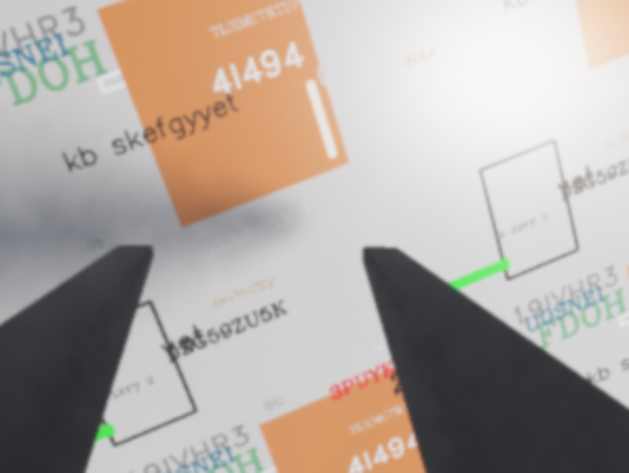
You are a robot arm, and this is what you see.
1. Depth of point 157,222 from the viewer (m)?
roughly 0.145 meters
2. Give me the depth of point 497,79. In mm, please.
roughly 156 millimeters
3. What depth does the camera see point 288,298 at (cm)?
roughly 15.9 centimeters
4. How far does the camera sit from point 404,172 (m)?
roughly 0.157 meters
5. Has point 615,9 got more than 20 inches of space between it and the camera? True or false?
false
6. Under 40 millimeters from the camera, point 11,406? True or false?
false
